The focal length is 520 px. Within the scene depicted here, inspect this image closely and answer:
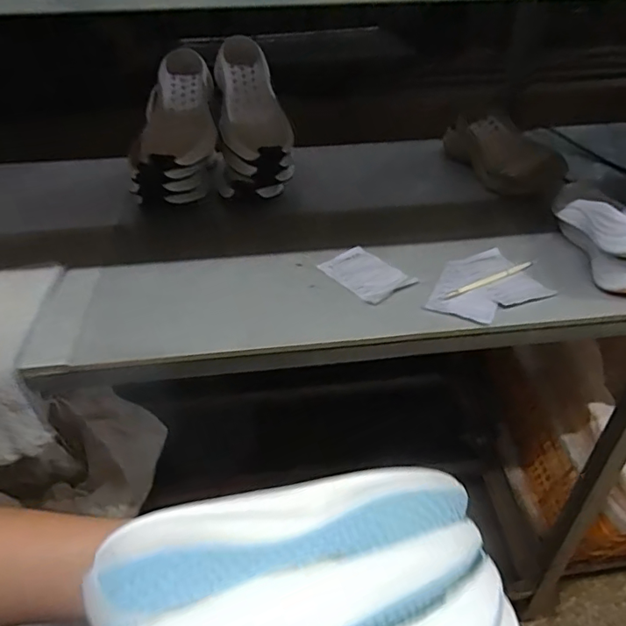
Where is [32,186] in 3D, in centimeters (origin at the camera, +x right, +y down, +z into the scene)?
(-61.6, -27.8, 114.9)

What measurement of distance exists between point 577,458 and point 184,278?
0.911m

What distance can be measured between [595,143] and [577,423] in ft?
2.065

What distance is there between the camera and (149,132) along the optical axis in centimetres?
88.6

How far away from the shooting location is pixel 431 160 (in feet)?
3.527

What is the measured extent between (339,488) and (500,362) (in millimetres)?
1117

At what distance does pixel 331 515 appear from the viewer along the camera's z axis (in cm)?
29.9

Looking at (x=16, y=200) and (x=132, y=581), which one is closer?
(x=132, y=581)

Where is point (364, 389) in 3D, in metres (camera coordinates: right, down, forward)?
(0.149, 0.223, 1.524)

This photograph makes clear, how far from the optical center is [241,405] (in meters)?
1.545

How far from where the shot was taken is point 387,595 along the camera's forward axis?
0.918ft

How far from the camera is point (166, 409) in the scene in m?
1.518

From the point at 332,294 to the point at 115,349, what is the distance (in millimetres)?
284

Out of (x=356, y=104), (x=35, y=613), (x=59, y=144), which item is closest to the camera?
(x=35, y=613)

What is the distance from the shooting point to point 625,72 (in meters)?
2.115

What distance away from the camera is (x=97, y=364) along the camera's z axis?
0.610m

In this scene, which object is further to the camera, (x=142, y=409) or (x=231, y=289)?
(x=142, y=409)

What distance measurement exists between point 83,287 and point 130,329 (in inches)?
4.89

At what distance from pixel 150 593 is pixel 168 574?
0.046 feet

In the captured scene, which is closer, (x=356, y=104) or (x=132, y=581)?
(x=132, y=581)

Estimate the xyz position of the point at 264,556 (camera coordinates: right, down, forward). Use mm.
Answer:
(-26, 132, 285)

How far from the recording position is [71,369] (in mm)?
615

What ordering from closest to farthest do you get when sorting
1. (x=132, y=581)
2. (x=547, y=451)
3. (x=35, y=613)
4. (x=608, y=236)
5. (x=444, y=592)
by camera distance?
1. (x=132, y=581)
2. (x=444, y=592)
3. (x=35, y=613)
4. (x=608, y=236)
5. (x=547, y=451)
